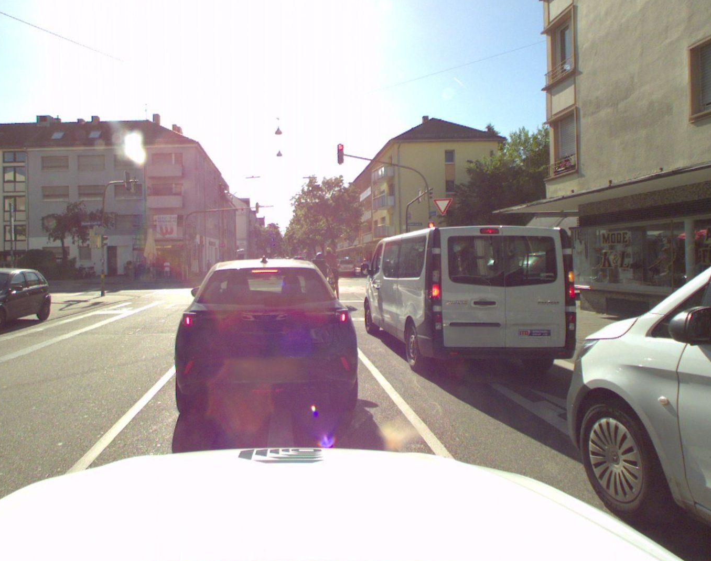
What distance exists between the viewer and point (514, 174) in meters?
42.8

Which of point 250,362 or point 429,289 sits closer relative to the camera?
point 250,362

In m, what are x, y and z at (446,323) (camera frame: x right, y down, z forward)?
(1.04, 0.51, 6.55)

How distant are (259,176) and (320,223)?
15.6 metres

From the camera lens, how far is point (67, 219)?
36.1 m

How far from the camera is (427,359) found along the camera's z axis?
7.13 meters

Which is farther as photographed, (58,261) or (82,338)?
(58,261)

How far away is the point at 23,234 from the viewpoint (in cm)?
4649

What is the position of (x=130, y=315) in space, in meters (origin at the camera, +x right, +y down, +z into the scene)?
(-6.53, 1.00, 13.83)

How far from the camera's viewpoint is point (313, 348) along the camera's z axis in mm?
4709

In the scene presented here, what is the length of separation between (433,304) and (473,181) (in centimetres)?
3719

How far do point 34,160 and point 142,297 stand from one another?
1255 inches

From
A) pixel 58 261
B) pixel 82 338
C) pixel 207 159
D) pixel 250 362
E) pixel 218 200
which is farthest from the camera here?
pixel 218 200

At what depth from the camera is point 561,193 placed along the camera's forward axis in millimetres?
15877

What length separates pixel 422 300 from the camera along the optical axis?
22.0ft

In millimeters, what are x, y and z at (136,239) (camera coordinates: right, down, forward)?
(-19374, -3559, 41972)

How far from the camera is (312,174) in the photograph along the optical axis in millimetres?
56244

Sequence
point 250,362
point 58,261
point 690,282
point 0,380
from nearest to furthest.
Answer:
point 690,282
point 250,362
point 0,380
point 58,261

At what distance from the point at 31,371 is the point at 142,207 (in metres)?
41.5

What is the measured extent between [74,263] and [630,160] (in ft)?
124

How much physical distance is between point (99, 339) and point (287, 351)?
6.57m

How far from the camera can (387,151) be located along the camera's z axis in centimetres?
5127

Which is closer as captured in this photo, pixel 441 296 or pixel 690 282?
pixel 690 282
